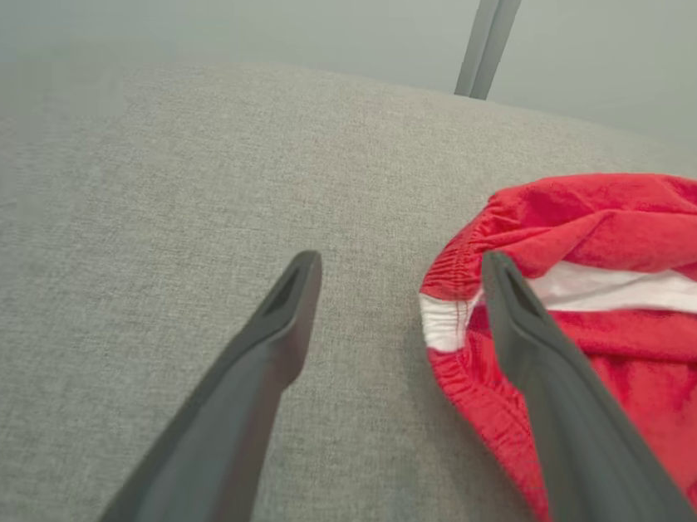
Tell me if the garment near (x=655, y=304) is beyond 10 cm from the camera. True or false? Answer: true
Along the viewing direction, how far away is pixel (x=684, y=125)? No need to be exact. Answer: ~75 cm
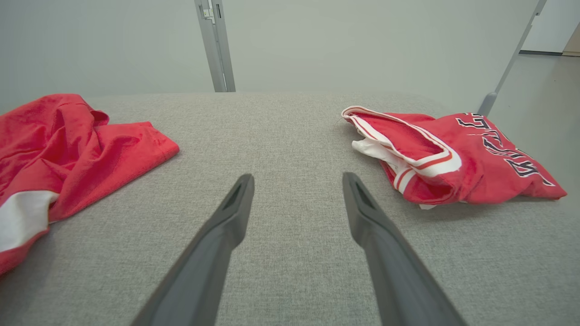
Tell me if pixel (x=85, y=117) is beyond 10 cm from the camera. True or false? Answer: true
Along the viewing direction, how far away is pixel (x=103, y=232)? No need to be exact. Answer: ~19 cm
